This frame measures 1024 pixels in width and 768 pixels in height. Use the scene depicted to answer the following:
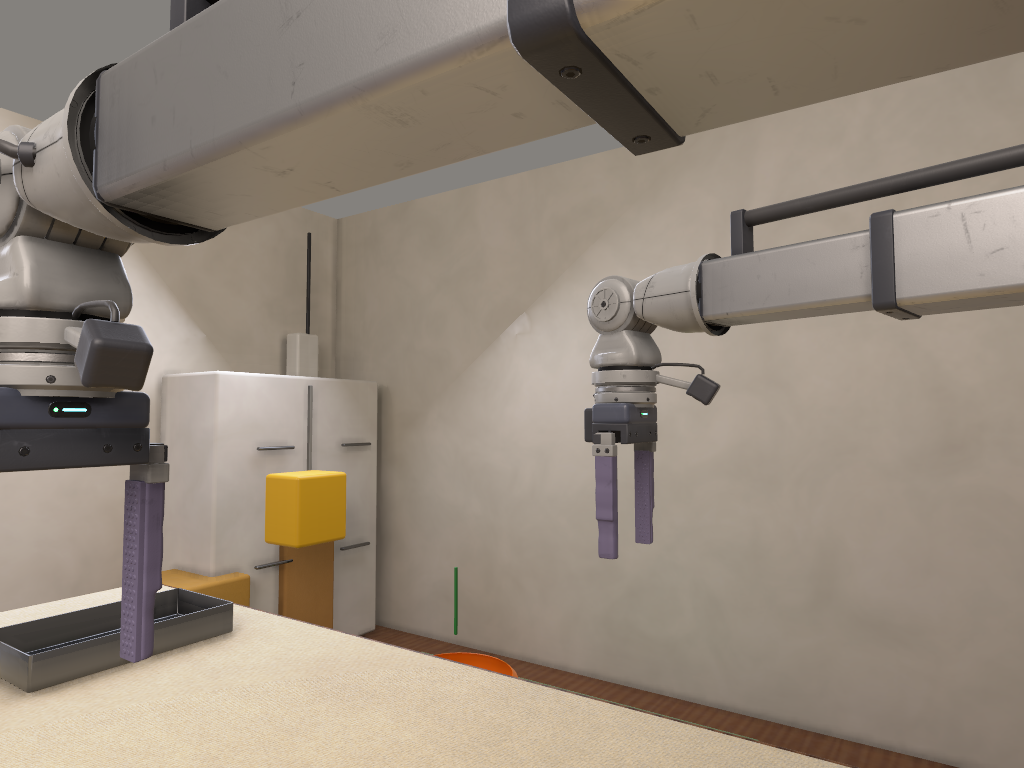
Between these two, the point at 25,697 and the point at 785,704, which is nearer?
the point at 25,697

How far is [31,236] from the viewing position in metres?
0.313

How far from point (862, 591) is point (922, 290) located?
2.605 m

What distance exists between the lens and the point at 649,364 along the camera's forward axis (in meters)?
0.646

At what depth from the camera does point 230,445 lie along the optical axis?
3195 millimetres

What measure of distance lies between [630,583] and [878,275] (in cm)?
291.1

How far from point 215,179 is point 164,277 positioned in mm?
3696

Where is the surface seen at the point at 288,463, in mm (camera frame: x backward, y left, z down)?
(-3476, 1211, 431)

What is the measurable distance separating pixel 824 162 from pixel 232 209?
3.016 m

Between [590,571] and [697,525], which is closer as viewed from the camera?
[697,525]

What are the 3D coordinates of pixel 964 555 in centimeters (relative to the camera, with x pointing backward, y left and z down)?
(-242.8, -171.2, 64.9)

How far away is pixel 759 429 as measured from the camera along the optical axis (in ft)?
9.372

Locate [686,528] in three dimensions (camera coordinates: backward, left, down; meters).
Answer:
(-3.018, -0.821, 0.680)

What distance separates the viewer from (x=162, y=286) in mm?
3437

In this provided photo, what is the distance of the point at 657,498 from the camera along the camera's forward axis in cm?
310.2

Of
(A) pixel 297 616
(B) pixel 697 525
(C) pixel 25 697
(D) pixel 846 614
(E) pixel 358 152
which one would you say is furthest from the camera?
(A) pixel 297 616

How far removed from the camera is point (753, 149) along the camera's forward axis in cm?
292.5

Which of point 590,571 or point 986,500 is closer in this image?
point 986,500

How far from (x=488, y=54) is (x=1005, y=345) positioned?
9.498ft

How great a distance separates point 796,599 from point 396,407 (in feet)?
8.154

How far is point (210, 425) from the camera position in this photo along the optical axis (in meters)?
3.152

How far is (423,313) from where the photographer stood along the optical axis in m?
3.986

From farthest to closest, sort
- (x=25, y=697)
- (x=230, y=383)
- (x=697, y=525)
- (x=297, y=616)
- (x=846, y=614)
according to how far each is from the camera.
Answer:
(x=297, y=616)
(x=230, y=383)
(x=697, y=525)
(x=846, y=614)
(x=25, y=697)
